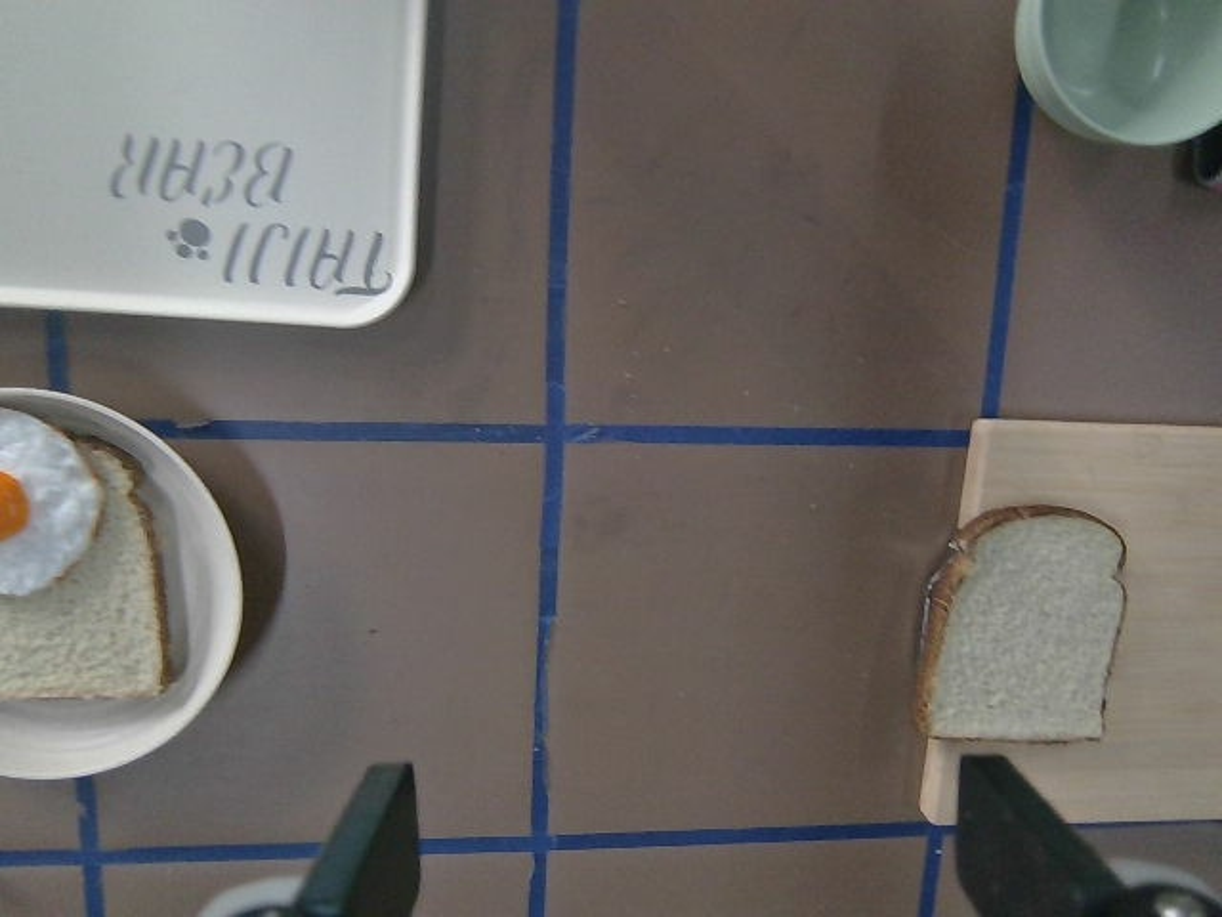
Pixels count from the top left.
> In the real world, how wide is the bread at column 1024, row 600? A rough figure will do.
The span of the bread at column 1024, row 600 from edge to edge is 106 mm.
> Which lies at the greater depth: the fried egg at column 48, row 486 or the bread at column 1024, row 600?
In terms of distance to the camera, between the fried egg at column 48, row 486 and the bread at column 1024, row 600 the larger belongs to the bread.
